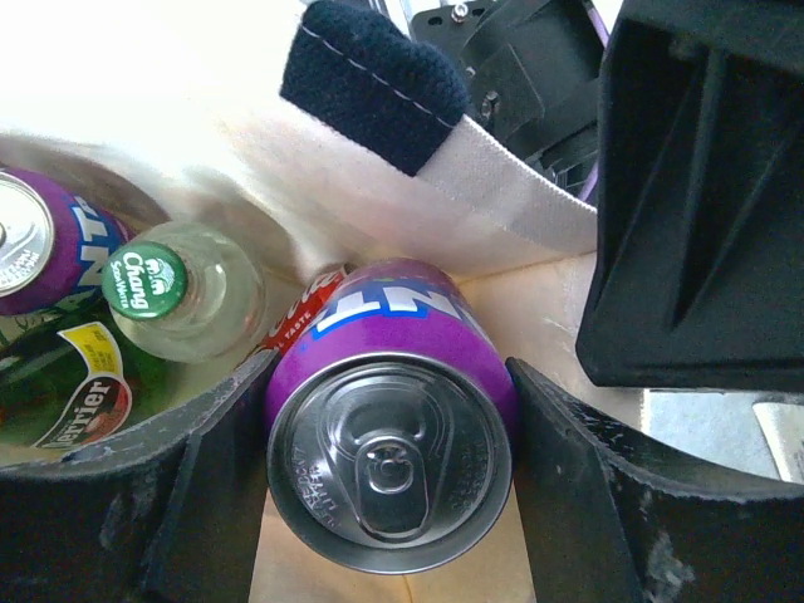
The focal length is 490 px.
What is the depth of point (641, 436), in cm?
8.6
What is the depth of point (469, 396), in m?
0.11
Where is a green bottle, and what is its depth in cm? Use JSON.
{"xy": [77, 396], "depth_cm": 19.0}
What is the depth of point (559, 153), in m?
0.24
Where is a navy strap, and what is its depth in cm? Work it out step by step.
Pixel: (374, 78)
Edges: (340, 134), (402, 34)
Size in the image = sqrt((402 - 340)^2 + (134 - 34)^2) = 118 px
Physical size ≈ 2.3 cm
Distance from the camera = focal length * physical size / size in the image = 490 * 2.3 / 118 = 9.6 cm
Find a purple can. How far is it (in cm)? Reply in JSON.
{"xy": [390, 459], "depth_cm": 10.4}
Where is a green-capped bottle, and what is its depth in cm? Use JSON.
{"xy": [176, 288], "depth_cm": 16.3}
